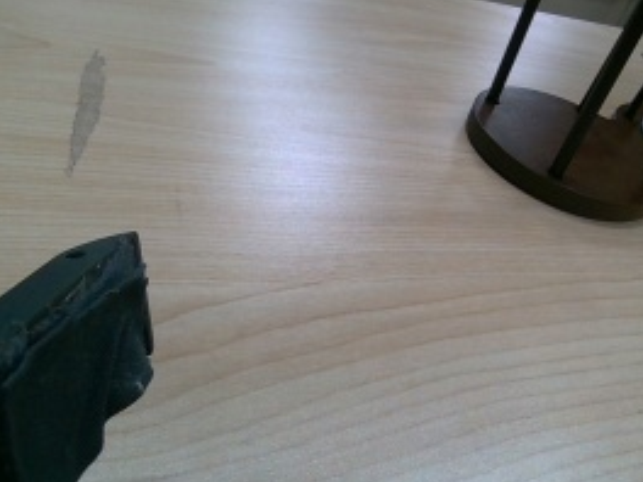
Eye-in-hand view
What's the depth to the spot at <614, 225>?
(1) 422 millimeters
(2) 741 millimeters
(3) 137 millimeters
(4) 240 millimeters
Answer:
(4) 240 millimeters
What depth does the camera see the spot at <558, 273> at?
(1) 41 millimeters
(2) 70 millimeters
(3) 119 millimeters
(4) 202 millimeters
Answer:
(4) 202 millimeters
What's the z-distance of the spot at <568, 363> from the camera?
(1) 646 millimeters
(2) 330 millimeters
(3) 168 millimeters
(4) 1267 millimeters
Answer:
(3) 168 millimeters
